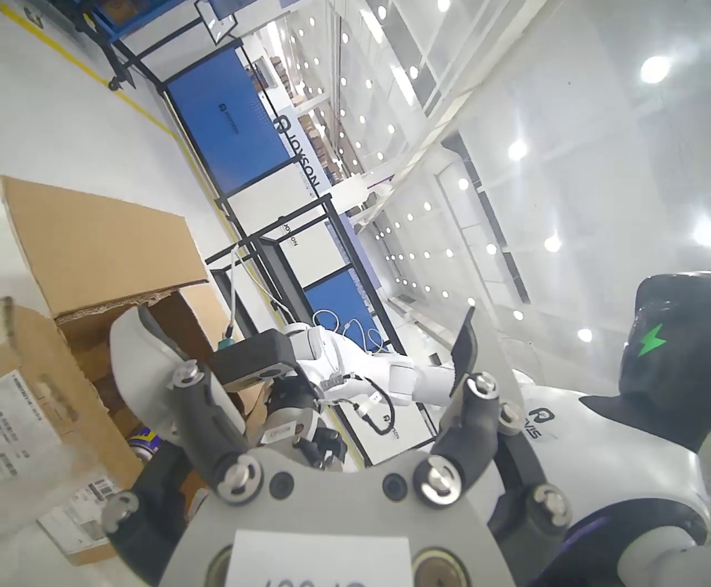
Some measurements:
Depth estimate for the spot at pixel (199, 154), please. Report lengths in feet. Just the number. 10.1
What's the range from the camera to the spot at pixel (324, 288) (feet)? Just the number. 10.8
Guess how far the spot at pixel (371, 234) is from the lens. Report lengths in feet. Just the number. 21.5
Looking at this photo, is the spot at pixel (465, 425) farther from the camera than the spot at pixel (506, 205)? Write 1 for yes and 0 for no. 0
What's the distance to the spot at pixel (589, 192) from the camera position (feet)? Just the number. 11.0
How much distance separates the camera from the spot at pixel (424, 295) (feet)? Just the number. 22.4
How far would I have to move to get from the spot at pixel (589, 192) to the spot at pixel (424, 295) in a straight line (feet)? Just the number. 12.9
